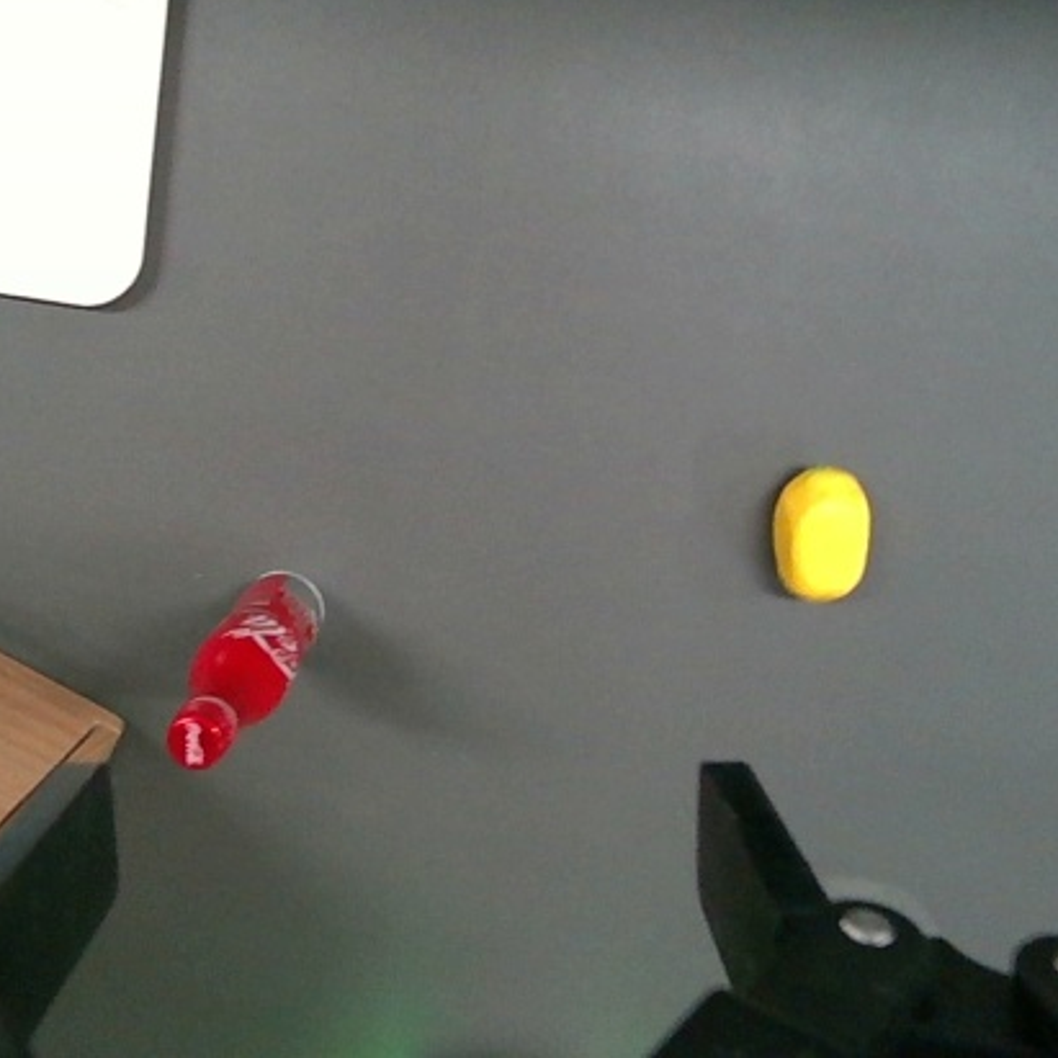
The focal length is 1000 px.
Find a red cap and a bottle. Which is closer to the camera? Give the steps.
Red cap: pixel (202, 729), depth ≈ 44.9 cm
Bottle: pixel (243, 673), depth ≈ 49.8 cm
Compare the depths: 44.9 < 49.8
Answer: red cap
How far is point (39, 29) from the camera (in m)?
0.57
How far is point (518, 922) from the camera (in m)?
0.66
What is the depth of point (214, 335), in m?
0.60
